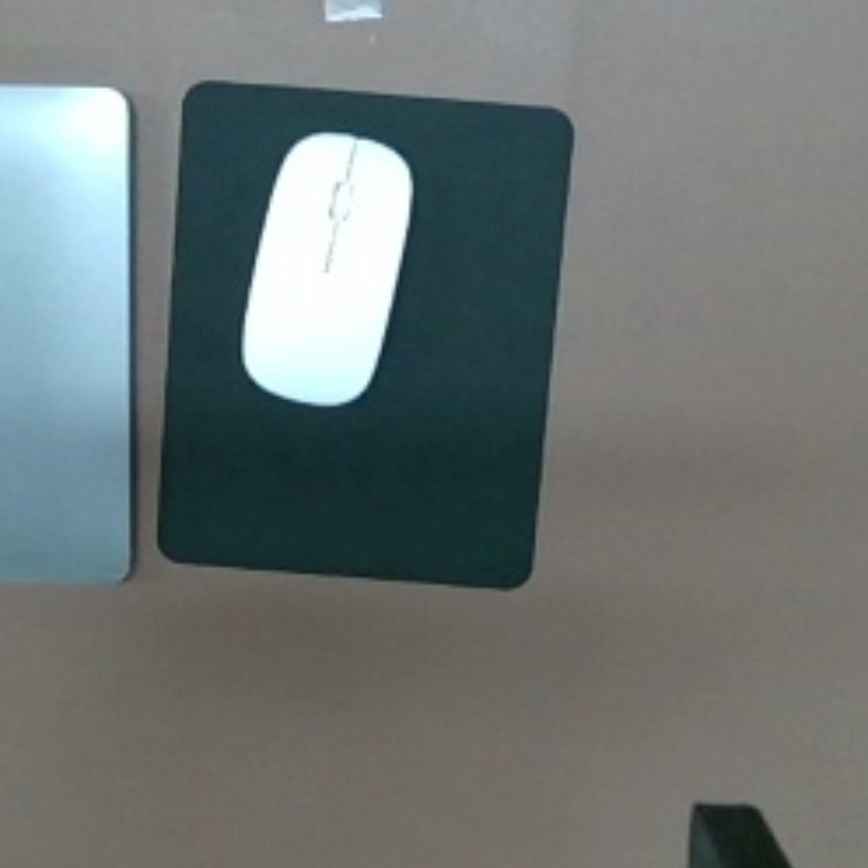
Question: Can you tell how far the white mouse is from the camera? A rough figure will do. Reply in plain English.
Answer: The camera is 571 millimeters from the white mouse.

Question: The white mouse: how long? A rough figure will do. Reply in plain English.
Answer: close to 114 millimeters

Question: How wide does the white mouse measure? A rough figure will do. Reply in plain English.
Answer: Close to 59 millimeters.

